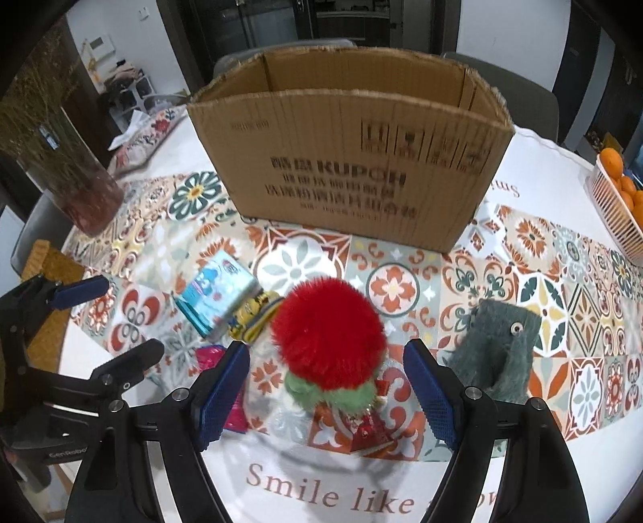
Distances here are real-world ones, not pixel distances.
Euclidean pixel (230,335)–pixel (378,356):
13.6 cm
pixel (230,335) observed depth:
21.1 cm
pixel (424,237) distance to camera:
21.5 cm
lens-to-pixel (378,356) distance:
14.7 cm
